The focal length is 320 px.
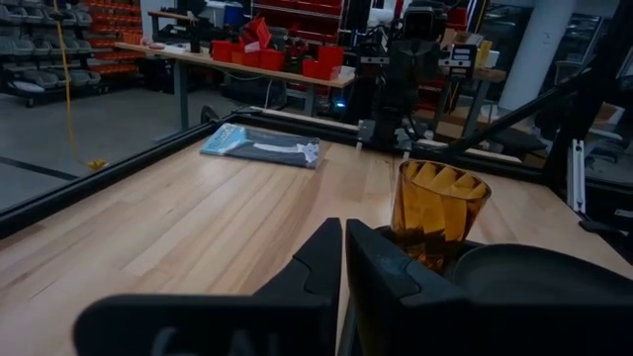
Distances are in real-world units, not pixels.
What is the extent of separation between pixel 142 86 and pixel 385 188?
17.423 ft

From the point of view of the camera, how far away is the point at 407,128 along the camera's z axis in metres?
0.754

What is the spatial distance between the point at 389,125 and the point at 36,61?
453.9 cm

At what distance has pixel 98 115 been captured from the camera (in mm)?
3444

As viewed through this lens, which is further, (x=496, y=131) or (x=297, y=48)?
(x=297, y=48)

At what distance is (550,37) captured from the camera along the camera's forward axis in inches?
165.21

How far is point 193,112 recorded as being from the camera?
371.4 cm

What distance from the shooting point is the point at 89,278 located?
0.973 ft

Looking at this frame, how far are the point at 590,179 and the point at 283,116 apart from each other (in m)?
0.755

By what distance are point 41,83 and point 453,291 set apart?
4.801 meters

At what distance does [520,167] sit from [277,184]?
1.878 ft

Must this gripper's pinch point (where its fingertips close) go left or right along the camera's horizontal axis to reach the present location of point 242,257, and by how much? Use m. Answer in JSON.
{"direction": "left", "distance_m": 0.094}

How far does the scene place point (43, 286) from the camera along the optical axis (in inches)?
11.07

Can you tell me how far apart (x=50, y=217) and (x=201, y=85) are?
4.726m

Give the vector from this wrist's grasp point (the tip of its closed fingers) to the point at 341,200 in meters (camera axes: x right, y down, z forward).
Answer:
(0.026, 0.012, 0.399)

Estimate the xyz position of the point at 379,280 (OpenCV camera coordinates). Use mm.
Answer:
(14, 22, 72)

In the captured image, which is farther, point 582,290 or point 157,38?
point 157,38

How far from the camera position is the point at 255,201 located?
18.45 inches

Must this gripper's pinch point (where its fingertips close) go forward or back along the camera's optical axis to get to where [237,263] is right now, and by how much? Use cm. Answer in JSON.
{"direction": "forward", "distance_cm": 23.4}

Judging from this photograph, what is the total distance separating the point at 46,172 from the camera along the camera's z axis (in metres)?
2.250

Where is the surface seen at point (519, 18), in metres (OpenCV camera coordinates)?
(2.759, -2.229, 4.345)

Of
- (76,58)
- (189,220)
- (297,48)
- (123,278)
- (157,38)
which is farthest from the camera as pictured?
(76,58)

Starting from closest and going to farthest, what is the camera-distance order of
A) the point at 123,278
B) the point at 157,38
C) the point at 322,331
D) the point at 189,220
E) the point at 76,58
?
the point at 322,331, the point at 123,278, the point at 189,220, the point at 157,38, the point at 76,58

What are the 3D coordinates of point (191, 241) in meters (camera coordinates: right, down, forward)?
(-0.145, 0.070, 0.364)

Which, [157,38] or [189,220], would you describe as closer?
[189,220]

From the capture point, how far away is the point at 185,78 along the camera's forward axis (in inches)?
121.50

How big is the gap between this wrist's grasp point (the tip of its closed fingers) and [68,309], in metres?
0.282
